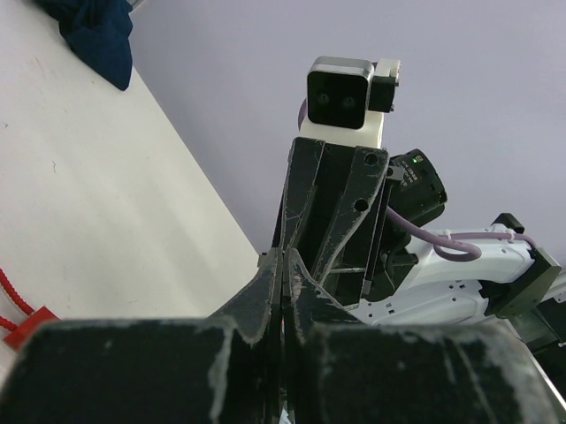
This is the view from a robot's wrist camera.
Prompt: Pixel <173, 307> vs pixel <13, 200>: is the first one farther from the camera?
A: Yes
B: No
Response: A

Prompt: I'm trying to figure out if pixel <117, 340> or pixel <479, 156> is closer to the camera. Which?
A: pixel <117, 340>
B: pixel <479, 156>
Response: A

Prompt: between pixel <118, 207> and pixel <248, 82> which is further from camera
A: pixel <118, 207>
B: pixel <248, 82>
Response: B

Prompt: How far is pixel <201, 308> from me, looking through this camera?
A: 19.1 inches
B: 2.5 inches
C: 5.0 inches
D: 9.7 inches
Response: A

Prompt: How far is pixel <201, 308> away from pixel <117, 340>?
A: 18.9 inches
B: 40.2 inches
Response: A

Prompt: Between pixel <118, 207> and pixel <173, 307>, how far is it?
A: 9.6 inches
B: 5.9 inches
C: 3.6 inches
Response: B

